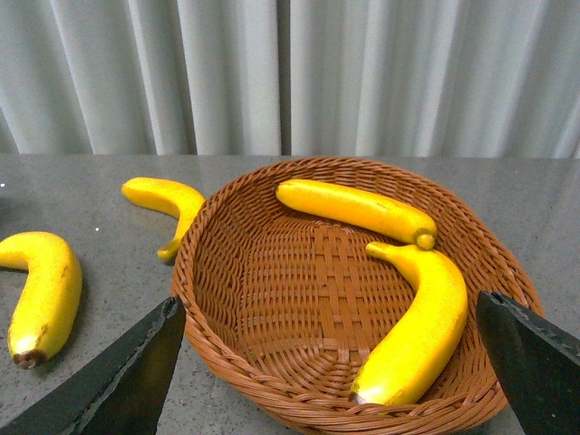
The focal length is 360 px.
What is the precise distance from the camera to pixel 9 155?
26.27 inches

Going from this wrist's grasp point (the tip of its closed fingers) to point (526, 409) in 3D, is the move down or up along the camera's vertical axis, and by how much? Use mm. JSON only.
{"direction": "down", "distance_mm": 20}

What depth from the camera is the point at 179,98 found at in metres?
0.64

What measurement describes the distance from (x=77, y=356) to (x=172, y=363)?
0.766 ft

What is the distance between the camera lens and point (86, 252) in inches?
15.55

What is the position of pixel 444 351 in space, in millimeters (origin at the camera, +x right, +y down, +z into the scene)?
(101, 85, 234)

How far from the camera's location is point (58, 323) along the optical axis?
27.3 cm

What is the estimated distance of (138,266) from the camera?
37.2 centimetres

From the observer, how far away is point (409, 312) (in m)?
0.26

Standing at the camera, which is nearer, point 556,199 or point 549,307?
point 549,307

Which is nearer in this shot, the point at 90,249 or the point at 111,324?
the point at 111,324

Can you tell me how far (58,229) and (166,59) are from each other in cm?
33.5

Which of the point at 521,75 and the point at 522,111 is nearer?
the point at 521,75

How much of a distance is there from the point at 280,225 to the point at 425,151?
37.7 cm

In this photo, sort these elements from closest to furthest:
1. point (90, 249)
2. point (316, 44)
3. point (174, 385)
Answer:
1. point (174, 385)
2. point (90, 249)
3. point (316, 44)

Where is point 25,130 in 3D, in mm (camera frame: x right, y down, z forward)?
(-485, -168, 655)

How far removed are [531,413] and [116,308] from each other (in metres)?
0.32

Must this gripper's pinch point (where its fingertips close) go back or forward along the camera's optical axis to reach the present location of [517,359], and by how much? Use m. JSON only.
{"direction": "back", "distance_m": 0.019}

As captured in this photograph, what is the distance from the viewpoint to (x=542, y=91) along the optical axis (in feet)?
2.02

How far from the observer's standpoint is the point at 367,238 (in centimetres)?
38.9

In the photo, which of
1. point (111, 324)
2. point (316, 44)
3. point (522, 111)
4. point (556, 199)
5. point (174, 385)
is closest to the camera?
point (174, 385)

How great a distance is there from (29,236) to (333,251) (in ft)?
1.01

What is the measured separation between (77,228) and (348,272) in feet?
1.09

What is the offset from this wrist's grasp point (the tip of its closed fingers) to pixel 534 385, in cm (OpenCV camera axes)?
(4.4, 1.3, -2.4)

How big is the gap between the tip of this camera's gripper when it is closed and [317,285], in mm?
232

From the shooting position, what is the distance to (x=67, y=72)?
0.62m

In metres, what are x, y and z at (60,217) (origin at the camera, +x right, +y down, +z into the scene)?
(-0.297, -0.005, 0.461)
